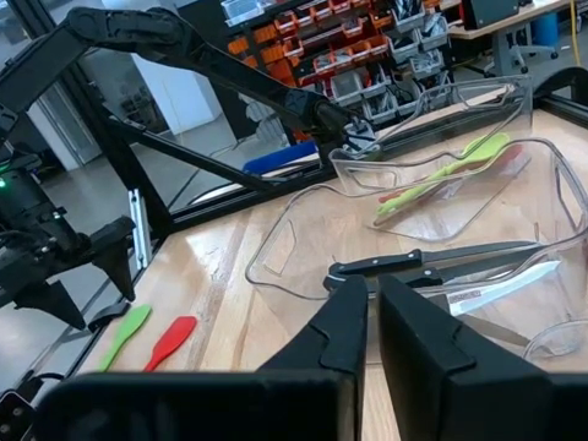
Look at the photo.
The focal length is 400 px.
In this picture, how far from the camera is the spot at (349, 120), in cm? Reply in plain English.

Judging by eye, the spot at (349, 120) is 69.6 cm from the camera.

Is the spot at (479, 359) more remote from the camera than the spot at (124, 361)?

no

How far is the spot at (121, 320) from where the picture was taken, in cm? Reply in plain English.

The spot at (121, 320) sits 58.1 cm from the camera.

